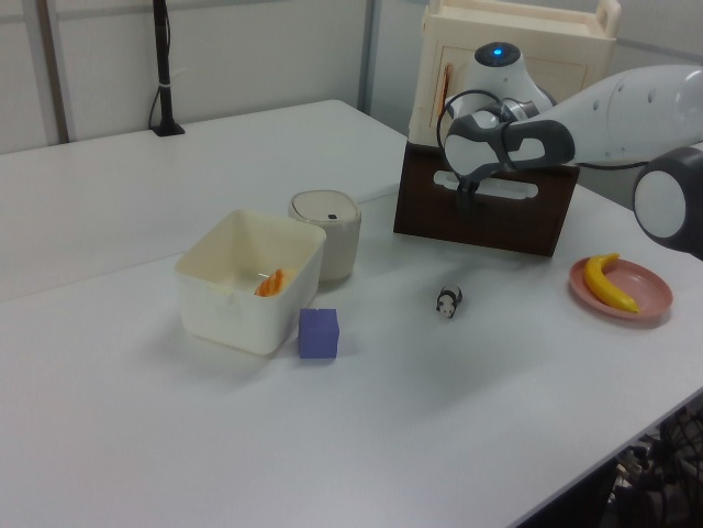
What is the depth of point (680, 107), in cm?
69.3
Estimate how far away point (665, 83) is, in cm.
71.4
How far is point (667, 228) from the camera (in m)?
0.655
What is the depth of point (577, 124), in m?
0.816
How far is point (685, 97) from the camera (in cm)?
69.1
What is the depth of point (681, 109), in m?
0.693
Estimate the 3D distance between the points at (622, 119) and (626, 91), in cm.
3.1
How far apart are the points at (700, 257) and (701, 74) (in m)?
0.194
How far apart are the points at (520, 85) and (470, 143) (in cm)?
12.6
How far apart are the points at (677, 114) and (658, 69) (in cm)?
7.5
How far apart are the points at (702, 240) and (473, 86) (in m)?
0.492
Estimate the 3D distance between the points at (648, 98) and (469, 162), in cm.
30.0
